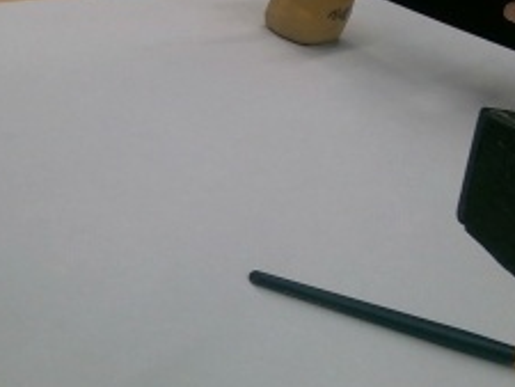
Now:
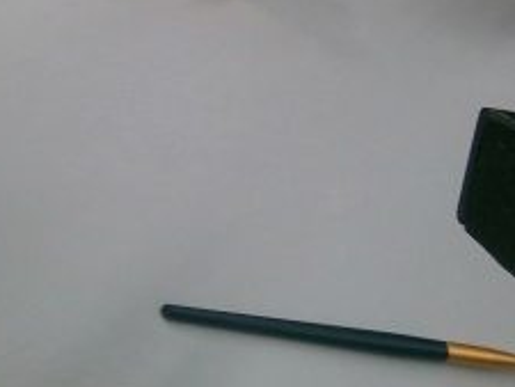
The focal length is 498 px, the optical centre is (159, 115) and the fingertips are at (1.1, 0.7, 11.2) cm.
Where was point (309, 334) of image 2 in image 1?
[386, 318]
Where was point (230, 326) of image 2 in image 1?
[312, 299]
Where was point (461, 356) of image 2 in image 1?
out of view
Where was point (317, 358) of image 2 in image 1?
[391, 340]
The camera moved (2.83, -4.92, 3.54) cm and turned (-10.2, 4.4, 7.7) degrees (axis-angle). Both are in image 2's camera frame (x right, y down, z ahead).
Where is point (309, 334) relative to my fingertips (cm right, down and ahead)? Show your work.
Match in image 1: (386, 318)
Lens distortion: small
With the camera's turn undone = (386, 318) rotated by (10.2, -4.4, -7.7) degrees = (349, 190)
Disparity in y = 190 - 334 = -144 px
Pixels from centre = 190 - 115 = 75 px
Depth = (focal length * move down - pixels from centre * move ahead) / disparity = (498 * (-4.92) - 75 * 3.54) / (-144) = (-2450.16 - 265.5) / (-144) = -2715.66 / (-144) = 18.9 cm
Right of the camera = (x - centre x) * depth / focal length = (309 - 159) * 18.9 / 498 = 5.7 cm
Down from the camera = (y - centre y) * depth / focal length = (334 - 115) * 18.9 / 498 = 8.3 cm
From the fingertips = (right, down, depth) - fingertips = (5.7, 8.3, 18.9) - (1.1, 0.7, 11.2) = (4.6, 7.6, 7.7) cm
Between the fingers? no
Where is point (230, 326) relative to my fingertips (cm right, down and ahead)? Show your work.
Match in image 1: (312, 299)
Lens distortion: small
With the camera's turn undone = (312, 299) rotated by (10.2, -4.4, -7.7) degrees = (281, 183)
Disparity in y = 183 - 326 = -143 px
Pixels from centre = 183 - 115 = 68 px
Depth = (focal length * move down - pixels from centre * move ahead) / disparity = (498 * (-4.92) - 68 * 3.54) / (-143) = (-2450.16 - 240.72) / (-143) = -2690.88 / (-143) = 18.8 cm
Right of the camera = (x - centre x) * depth / focal length = (230 - 159) * 18.8 / 498 = 2.7 cm
Down from the camera = (y - centre y) * depth / focal length = (326 - 115) * 18.8 / 498 = 8.0 cm
From the fingertips = (right, down, depth) - fingertips = (2.7, 8.0, 18.8) - (1.1, 0.7, 11.2) = (1.6, 7.3, 7.6) cm
Between the fingers? no
